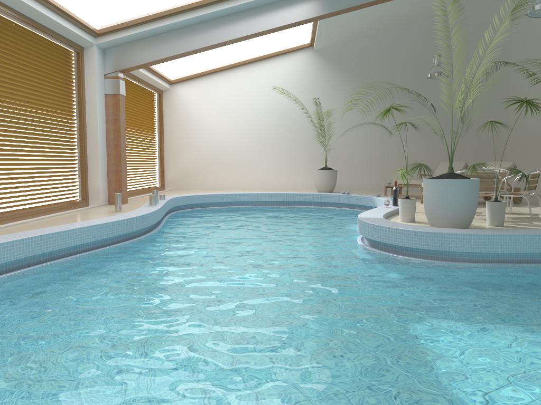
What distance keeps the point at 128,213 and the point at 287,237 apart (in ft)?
7.92

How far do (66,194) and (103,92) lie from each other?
2133mm

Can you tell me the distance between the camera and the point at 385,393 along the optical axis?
2.23m

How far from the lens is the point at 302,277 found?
4.50m

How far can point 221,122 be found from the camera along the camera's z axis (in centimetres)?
1412

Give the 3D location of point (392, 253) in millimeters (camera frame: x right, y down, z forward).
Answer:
(1483, 618, 5679)

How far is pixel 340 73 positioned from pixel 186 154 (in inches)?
205

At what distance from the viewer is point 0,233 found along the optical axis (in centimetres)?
559

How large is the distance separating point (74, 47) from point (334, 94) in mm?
7702

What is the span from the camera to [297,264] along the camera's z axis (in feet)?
16.6

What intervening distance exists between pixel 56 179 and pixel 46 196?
0.43 metres

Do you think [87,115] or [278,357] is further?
[87,115]

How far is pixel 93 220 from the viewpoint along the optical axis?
6.22m

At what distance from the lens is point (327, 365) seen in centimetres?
254

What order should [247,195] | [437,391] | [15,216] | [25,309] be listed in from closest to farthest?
1. [437,391]
2. [25,309]
3. [15,216]
4. [247,195]

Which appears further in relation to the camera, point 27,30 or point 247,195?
point 247,195

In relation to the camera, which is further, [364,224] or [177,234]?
[177,234]

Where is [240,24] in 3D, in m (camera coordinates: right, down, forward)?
(-0.58, -3.42, 8.99)

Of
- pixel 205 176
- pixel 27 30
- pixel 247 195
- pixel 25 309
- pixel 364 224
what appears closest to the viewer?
pixel 25 309

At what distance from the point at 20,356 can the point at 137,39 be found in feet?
25.3

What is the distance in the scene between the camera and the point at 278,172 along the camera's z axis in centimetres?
1416

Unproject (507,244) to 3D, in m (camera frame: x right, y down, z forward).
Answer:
(2.54, 0.46, 5.02)

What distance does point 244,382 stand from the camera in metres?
2.34
